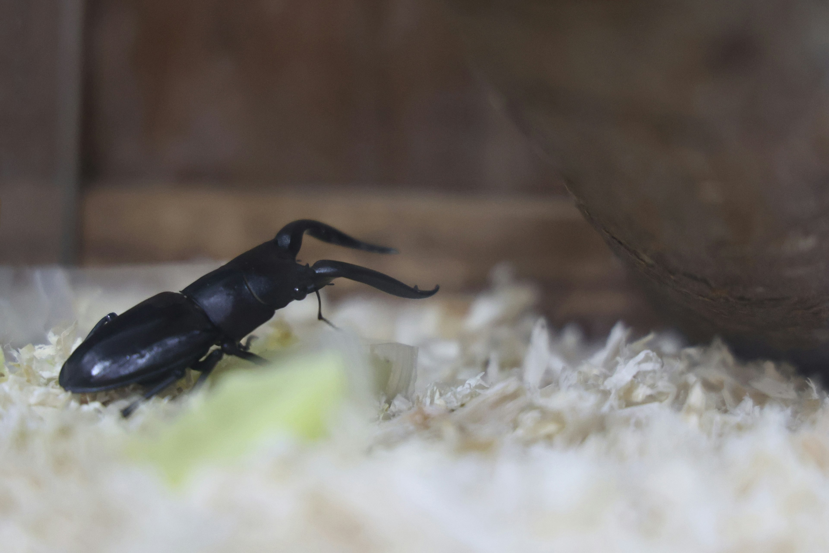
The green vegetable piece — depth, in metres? 0.112
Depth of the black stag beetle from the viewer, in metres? 0.142
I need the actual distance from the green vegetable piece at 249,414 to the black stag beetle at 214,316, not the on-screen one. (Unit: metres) 0.035
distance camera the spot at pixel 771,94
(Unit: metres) 0.103
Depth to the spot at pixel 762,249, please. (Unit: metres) 0.123
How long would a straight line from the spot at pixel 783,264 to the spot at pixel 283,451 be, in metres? 0.082
